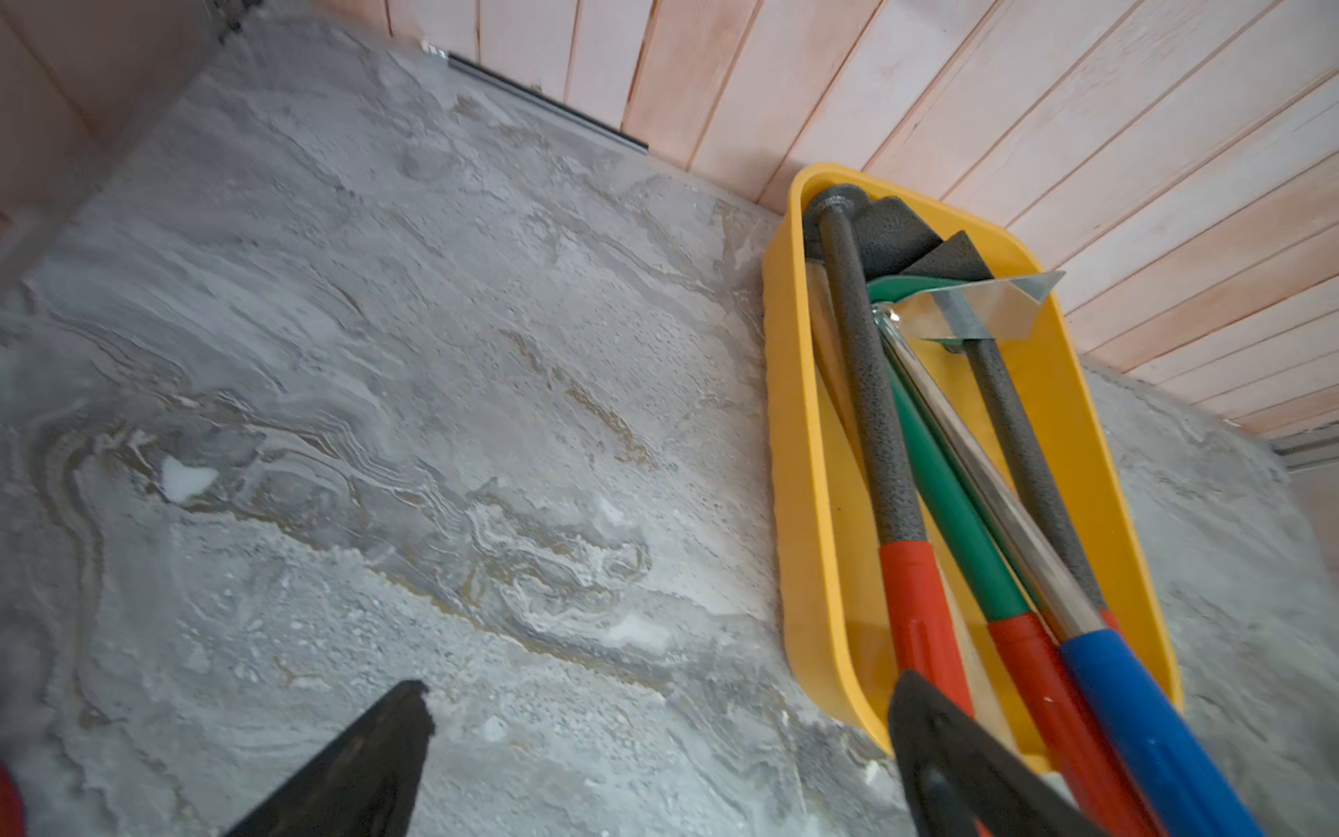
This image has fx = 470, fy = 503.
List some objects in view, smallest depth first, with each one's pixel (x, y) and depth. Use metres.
1. metal tool with blue handle: [1190, 797]; 0.180 m
2. yellow plastic bin: [837, 642]; 0.213 m

